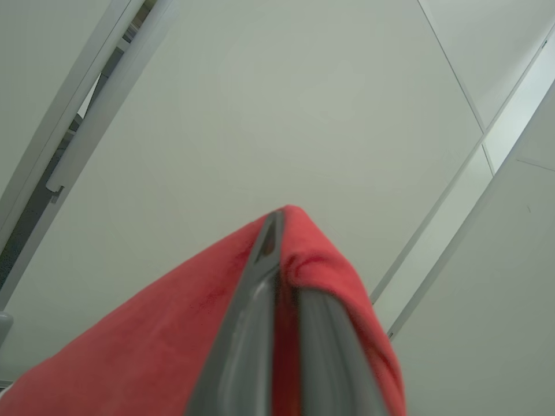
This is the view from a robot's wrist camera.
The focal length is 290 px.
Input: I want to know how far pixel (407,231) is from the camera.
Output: 1122 mm.
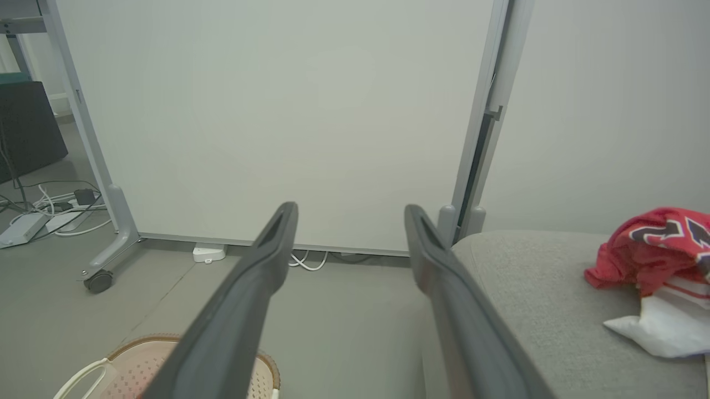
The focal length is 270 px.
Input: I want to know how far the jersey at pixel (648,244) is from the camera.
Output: 242 mm.
